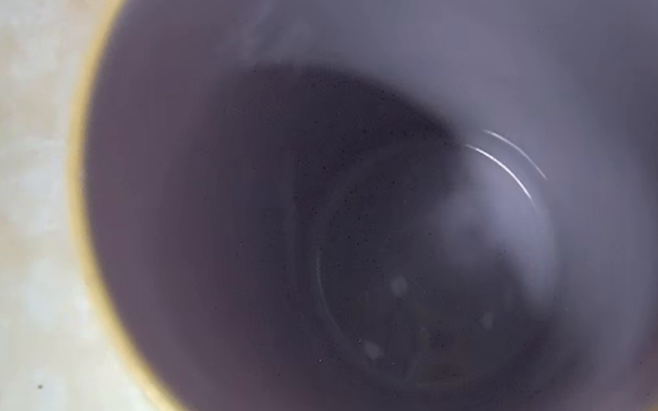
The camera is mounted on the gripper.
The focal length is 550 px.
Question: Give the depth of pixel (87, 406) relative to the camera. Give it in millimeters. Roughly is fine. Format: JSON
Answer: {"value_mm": 198}

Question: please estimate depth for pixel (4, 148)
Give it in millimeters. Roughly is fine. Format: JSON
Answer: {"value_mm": 211}

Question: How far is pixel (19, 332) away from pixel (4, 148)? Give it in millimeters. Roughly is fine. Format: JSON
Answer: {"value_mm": 59}

